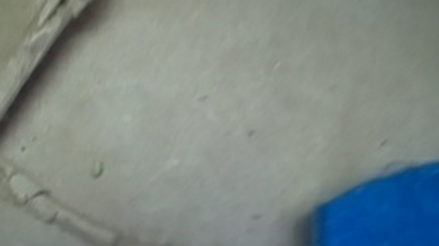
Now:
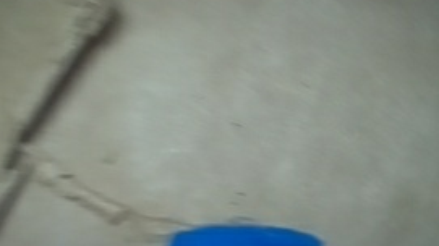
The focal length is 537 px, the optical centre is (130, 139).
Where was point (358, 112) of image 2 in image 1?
[392, 123]
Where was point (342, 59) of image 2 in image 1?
[375, 59]
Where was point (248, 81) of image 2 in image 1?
[265, 81]
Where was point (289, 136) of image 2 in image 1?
[312, 149]
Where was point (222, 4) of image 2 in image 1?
out of view
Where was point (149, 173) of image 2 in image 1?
[145, 191]
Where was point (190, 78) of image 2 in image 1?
[195, 75]
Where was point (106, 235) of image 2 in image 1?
out of view
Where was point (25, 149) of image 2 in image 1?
out of view
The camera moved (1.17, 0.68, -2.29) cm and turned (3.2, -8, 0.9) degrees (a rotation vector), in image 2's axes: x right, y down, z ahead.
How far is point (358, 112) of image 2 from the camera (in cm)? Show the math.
Match in image 1: (392, 123)
Lens distortion: too large to triangulate
Estimated depth ~ 10.7 cm
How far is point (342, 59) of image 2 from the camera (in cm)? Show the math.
Match in image 1: (375, 59)
Lens distortion: too large to triangulate
Estimated depth ~ 11.0 cm
